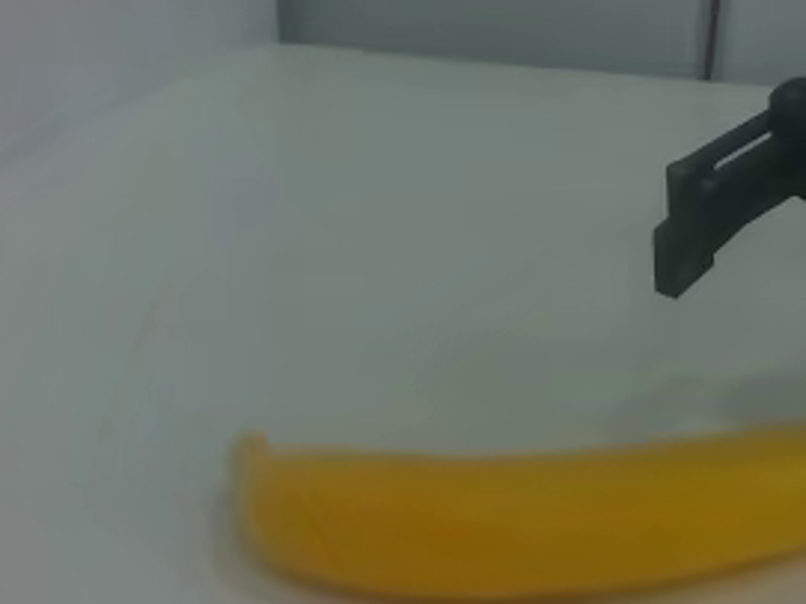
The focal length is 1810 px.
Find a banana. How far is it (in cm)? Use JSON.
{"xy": [563, 510], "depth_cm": 46.2}
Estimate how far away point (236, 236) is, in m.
0.733
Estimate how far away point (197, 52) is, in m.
0.966
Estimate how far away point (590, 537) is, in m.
0.461
